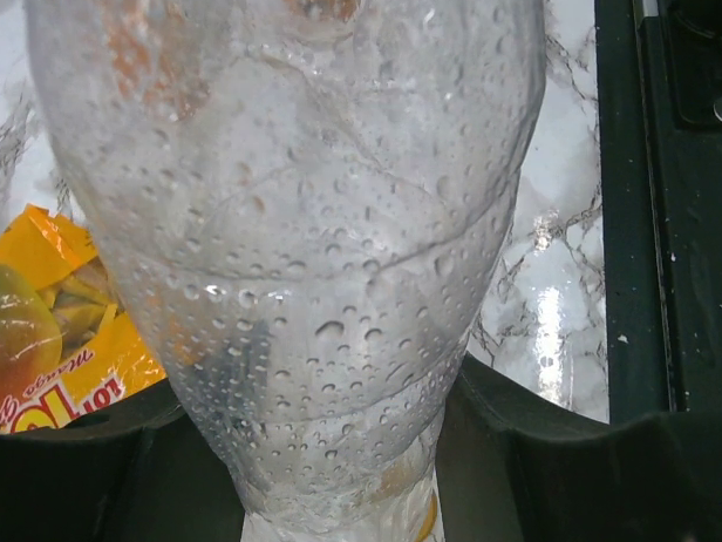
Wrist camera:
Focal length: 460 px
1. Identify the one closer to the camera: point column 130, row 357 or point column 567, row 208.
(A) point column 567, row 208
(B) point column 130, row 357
B
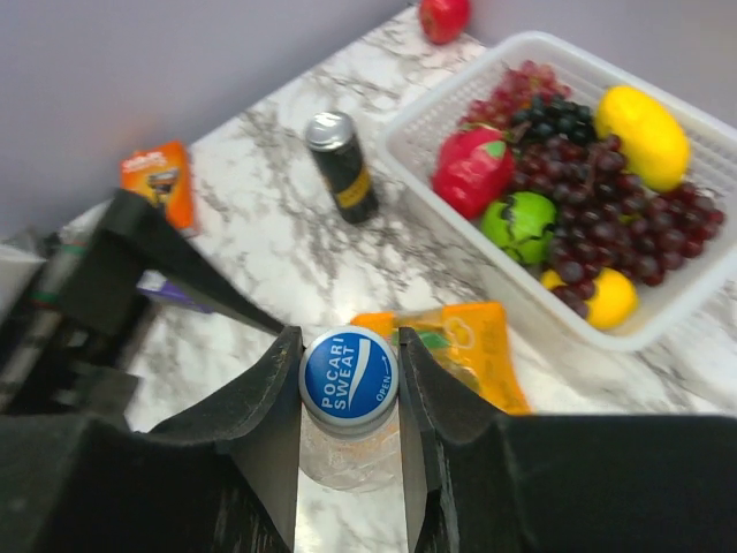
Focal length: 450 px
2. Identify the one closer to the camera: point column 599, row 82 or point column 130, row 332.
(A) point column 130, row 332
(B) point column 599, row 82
A
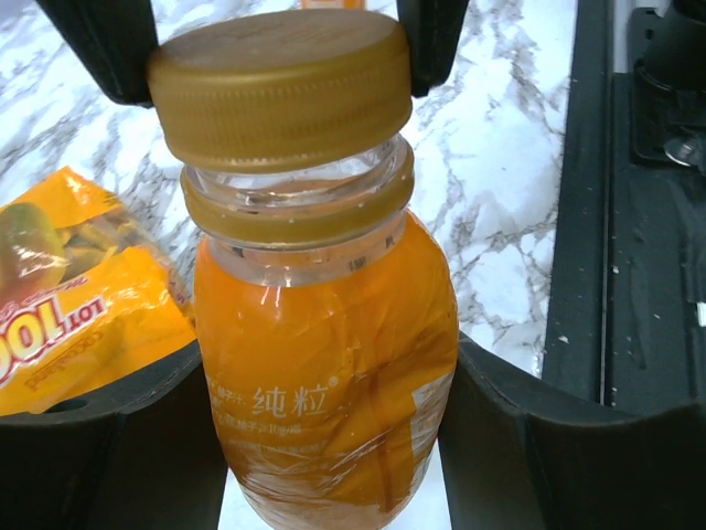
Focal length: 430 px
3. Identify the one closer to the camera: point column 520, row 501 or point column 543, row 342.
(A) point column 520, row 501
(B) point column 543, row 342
A
